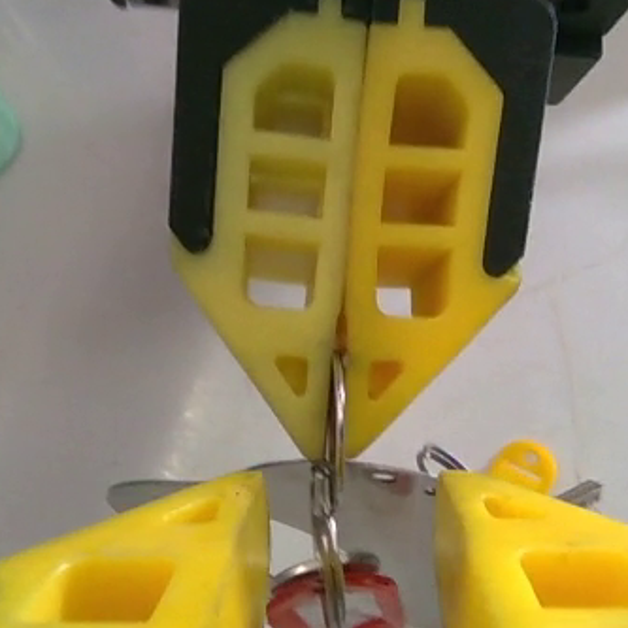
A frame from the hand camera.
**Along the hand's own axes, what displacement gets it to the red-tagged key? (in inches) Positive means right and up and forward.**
[0.1, -1.2, 0.4]

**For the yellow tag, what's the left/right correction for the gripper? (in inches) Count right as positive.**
2.5

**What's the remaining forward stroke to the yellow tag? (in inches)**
5.4

